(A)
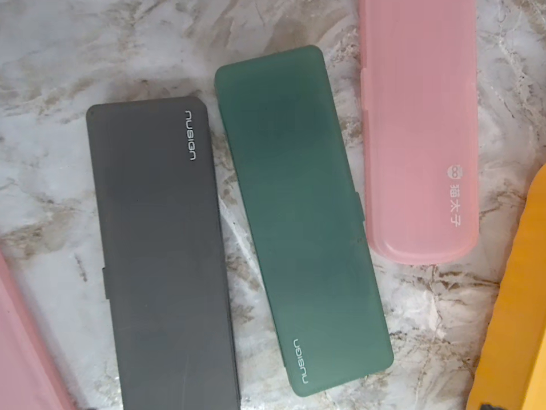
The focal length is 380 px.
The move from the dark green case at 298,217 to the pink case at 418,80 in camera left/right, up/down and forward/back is 79 mm to the right, 84 mm up and 14 mm forward.
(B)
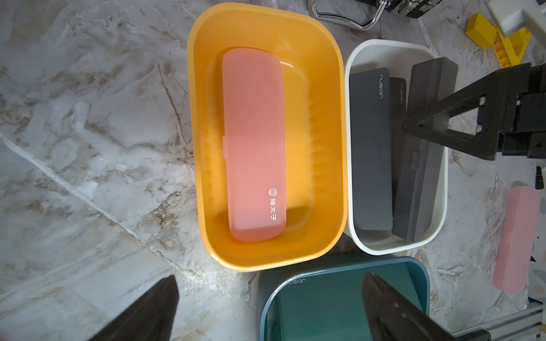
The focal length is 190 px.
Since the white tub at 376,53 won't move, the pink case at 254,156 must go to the right in the image to meet it.
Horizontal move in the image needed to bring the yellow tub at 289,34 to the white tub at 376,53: right.
